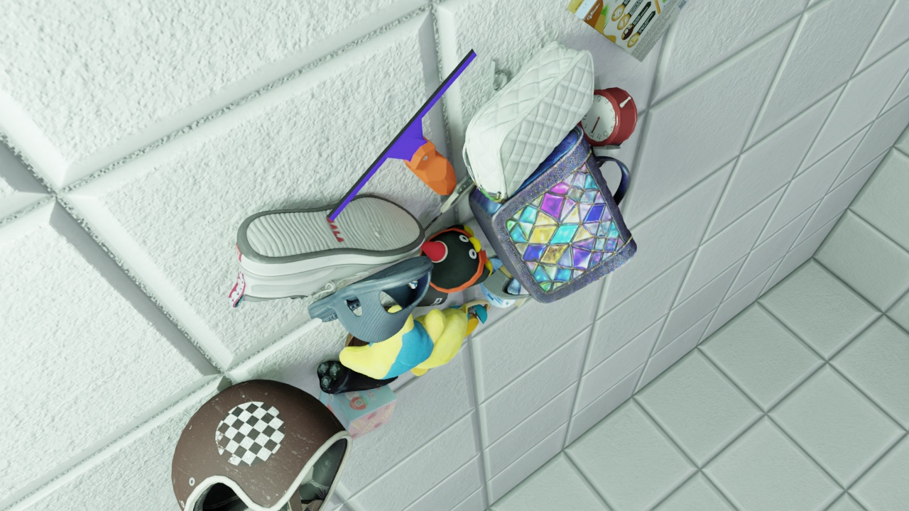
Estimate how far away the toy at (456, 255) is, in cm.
95.5
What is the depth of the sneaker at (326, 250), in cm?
80.0
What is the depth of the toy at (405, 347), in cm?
102.8
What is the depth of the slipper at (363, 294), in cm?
82.2
